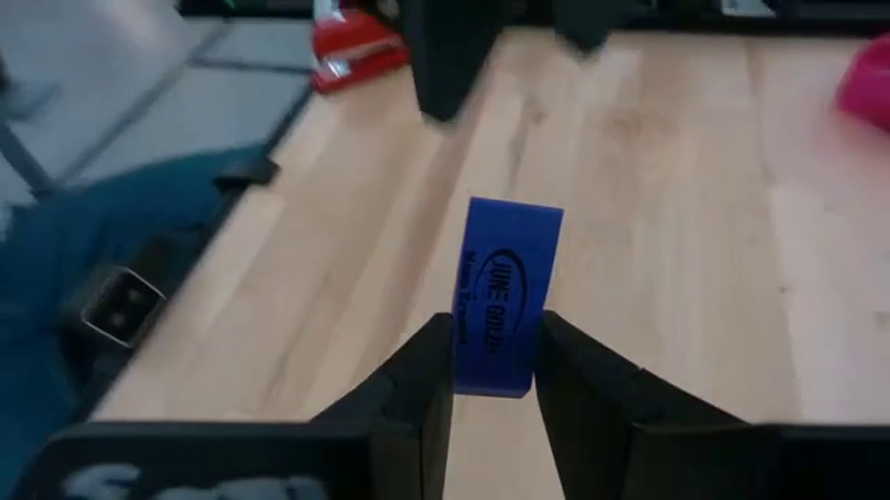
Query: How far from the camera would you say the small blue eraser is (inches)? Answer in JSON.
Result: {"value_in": 3.9}
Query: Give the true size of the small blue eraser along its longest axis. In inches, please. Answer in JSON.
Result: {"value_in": 1.8}
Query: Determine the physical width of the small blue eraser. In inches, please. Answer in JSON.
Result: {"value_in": 0.8}
